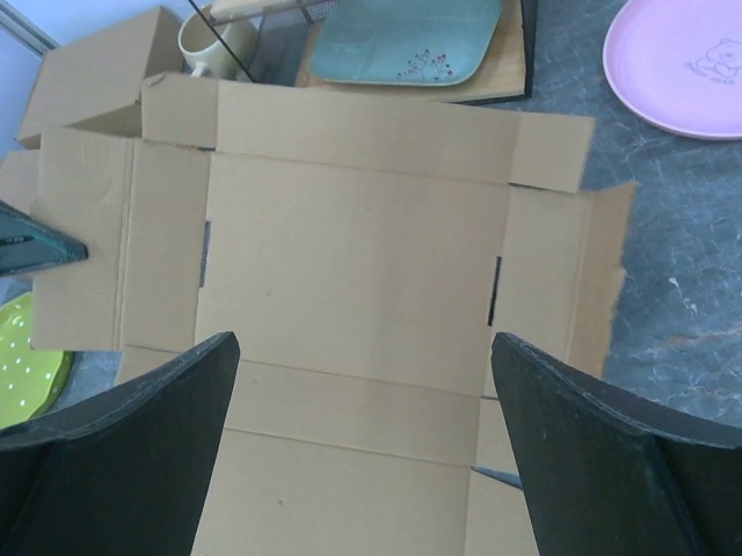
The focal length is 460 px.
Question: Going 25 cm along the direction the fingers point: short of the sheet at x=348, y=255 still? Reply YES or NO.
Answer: NO.

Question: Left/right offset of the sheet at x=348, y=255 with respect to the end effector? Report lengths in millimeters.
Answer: Looks like 14 mm to the left.

